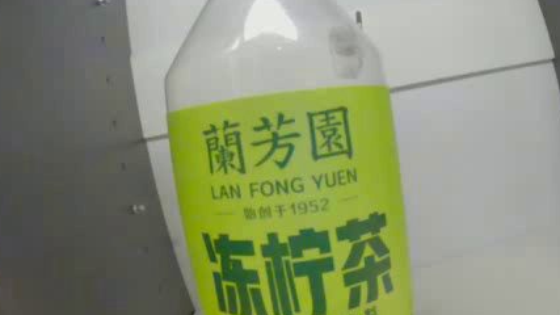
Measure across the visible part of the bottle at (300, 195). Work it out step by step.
True span ~ 5.4 cm
Edge pixels: (180, 211), (400, 182)
Span in the image = sqrt((400 - 180)**2 + (211 - 182)**2) = 222 px
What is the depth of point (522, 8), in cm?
35.4
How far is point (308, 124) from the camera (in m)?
0.09
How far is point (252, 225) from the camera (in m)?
0.09
